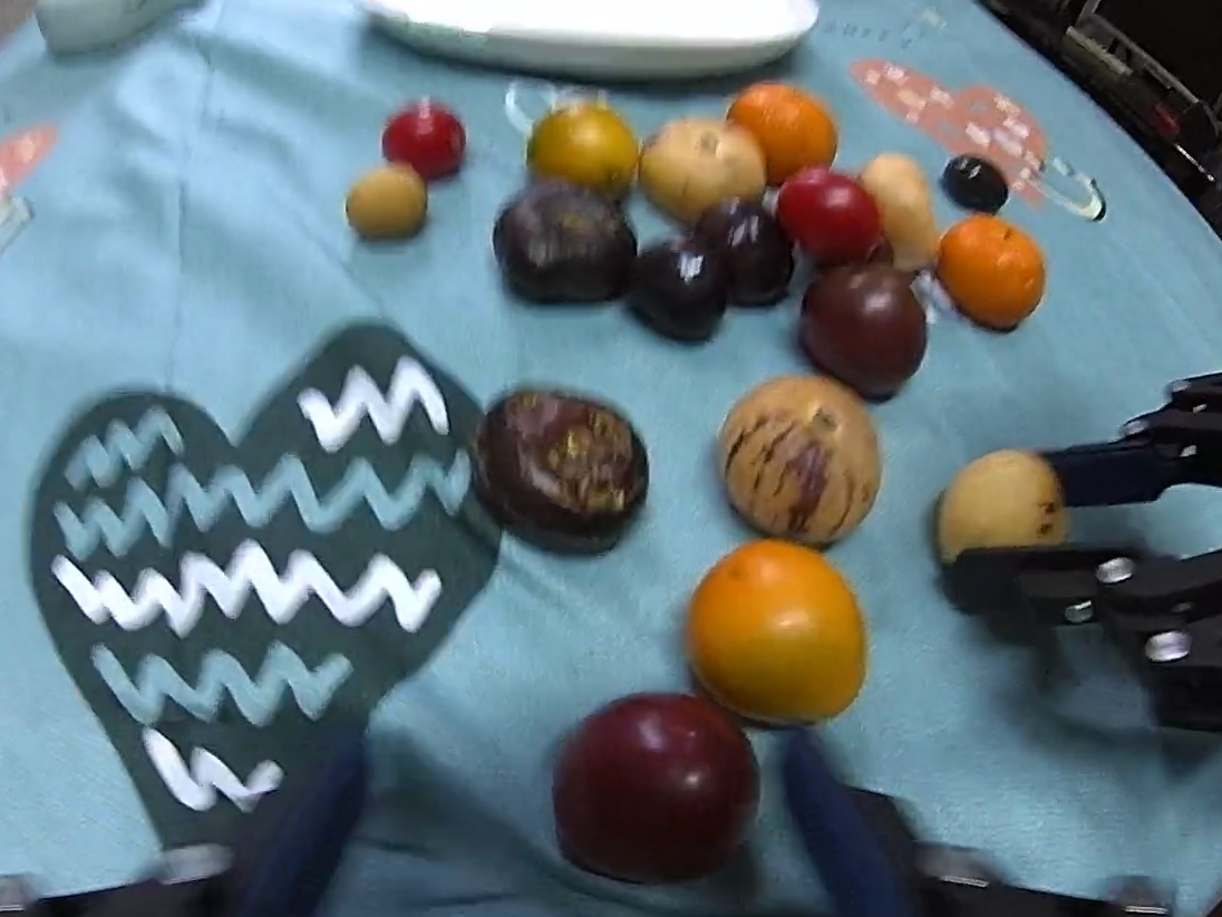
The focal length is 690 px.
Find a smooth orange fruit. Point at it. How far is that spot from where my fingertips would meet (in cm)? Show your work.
Where the fingertips would meet: pixel (572, 726), depth ≈ 13.1 cm
Smooth orange fruit: pixel (774, 628), depth ≈ 13.2 cm
Forward = object depth - fingertip depth = 13.2 - 13.1 = 0.1 cm
Right of the fingertips ≈ 4.0 cm
Down from the fingertips ≈ -1.9 cm
Distance = √(forward² + right² + down²) = √(0.1² + 4.0² + (-1.9)²) = 4.4 cm
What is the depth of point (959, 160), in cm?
24.6
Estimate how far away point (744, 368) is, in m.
0.194
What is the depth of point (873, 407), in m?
0.193
